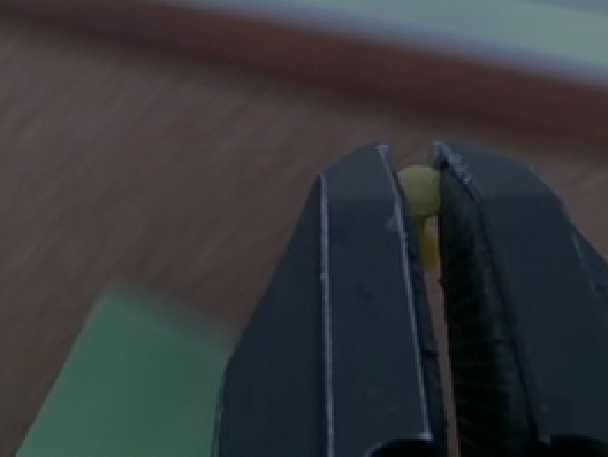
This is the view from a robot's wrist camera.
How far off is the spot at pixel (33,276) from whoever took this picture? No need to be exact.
It's 149 millimetres away.

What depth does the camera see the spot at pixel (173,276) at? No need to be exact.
About 147 millimetres.

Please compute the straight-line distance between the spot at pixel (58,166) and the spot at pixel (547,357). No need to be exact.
Just about 119 millimetres.

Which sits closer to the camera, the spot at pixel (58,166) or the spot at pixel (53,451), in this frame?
The spot at pixel (53,451) is nearer.

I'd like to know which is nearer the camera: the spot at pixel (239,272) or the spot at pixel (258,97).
That would be the spot at pixel (239,272).

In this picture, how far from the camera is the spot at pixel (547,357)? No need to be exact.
Looks like 64 millimetres.

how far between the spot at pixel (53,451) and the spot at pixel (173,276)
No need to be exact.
It's about 33 millimetres.

